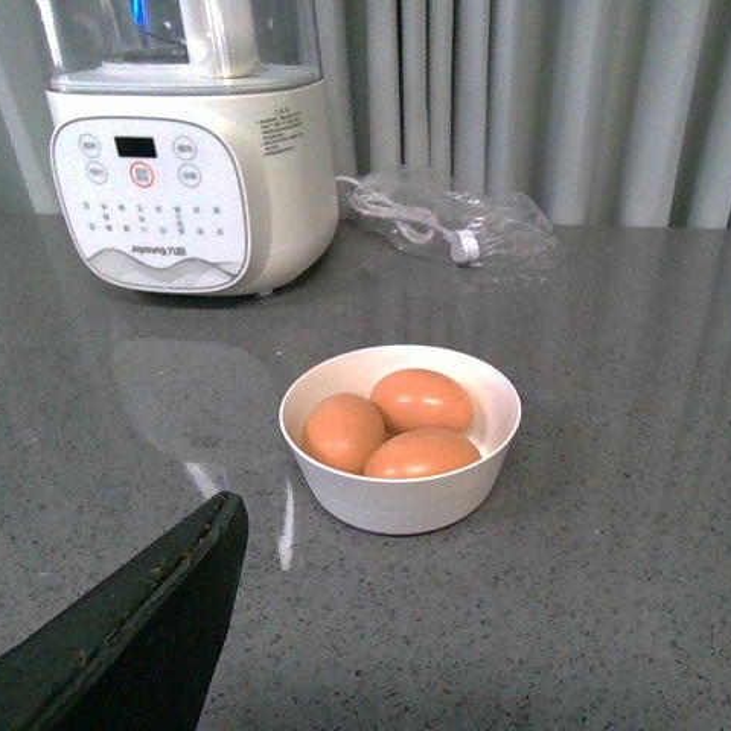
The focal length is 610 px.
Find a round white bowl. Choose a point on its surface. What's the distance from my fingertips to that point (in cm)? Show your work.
Where the fingertips would meet: pixel (479, 509), depth ≈ 10.0 cm
Round white bowl: pixel (378, 506), depth ≈ 26.7 cm
Ahead = object depth - fingertip depth = 26.7 - 10.0 = 16.7 cm
Right of the fingertips ≈ -3.2 cm
Down from the fingertips ≈ 3.6 cm
Total distance = √(ahead² + right² + down²) = √(16.7² + (-3.2)² + 3.6²) = 17.4 cm
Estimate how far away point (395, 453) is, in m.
0.278
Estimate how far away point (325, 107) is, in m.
0.544
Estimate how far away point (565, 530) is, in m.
0.294
